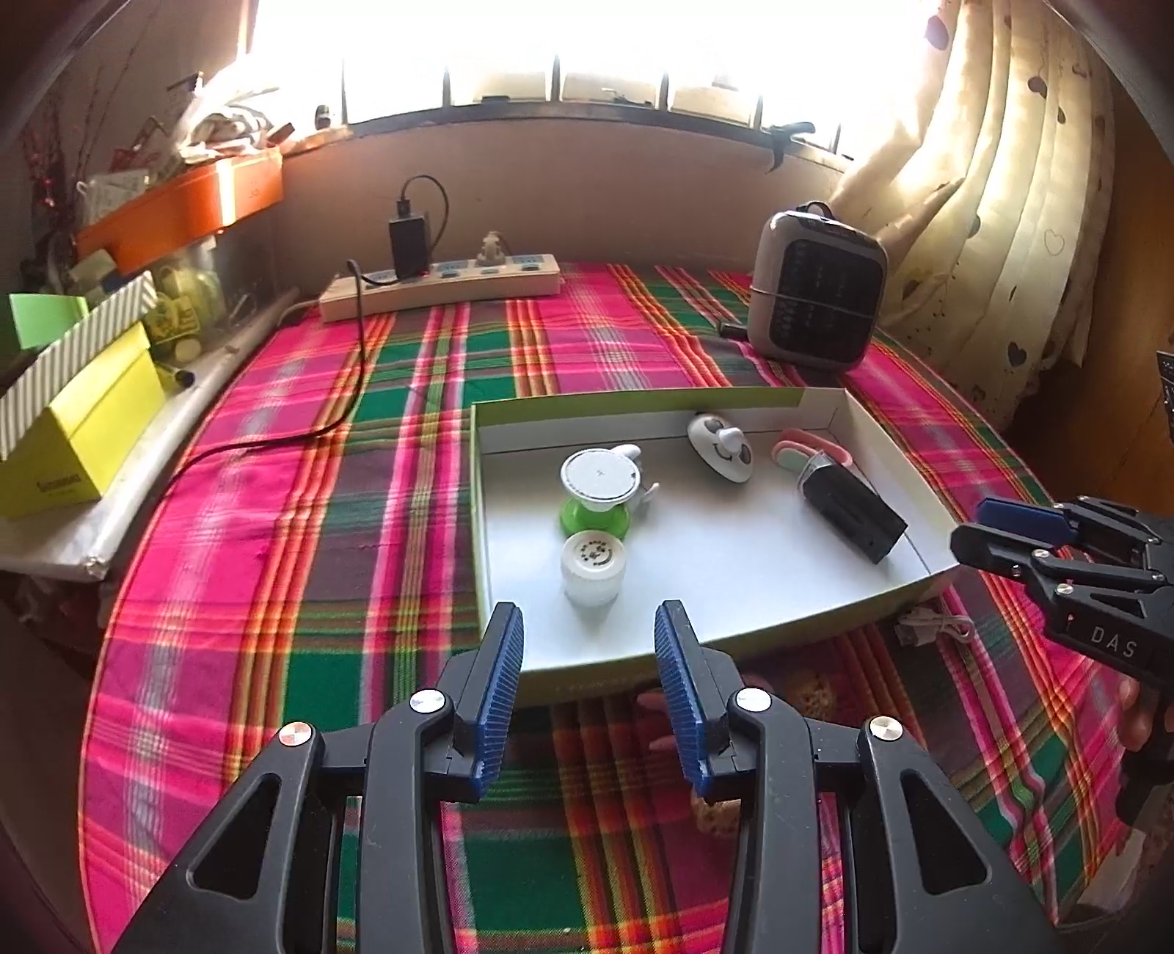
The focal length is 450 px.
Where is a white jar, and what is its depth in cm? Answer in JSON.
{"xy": [593, 569], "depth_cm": 17.6}
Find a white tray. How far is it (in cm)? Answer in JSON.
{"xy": [734, 580], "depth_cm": 19.8}
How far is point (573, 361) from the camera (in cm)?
32.7
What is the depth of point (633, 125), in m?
0.43
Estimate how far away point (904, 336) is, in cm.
63.3
